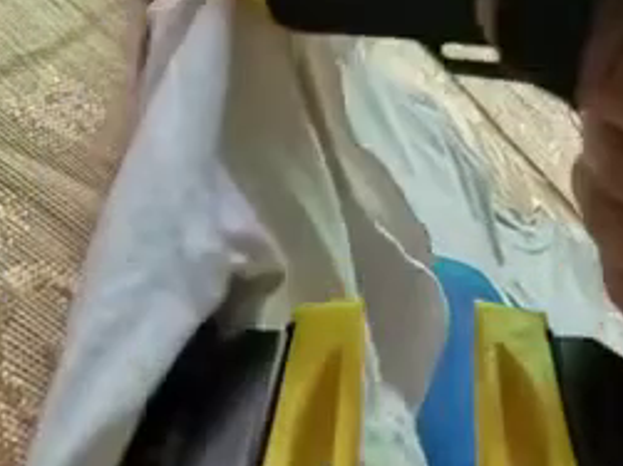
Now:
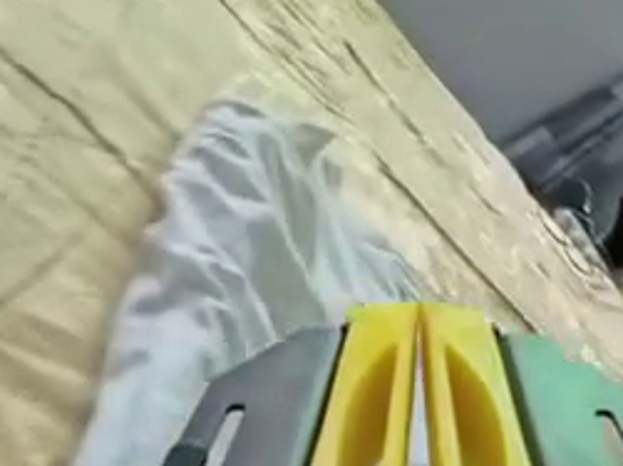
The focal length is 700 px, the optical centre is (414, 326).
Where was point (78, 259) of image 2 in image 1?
[73, 60]
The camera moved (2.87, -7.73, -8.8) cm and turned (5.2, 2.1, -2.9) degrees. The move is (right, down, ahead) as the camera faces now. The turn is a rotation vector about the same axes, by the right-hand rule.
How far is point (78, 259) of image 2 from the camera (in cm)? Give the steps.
In image 1: (73, 60)
Lens distortion: too large to triangulate
Depth ≈ 41.5 cm
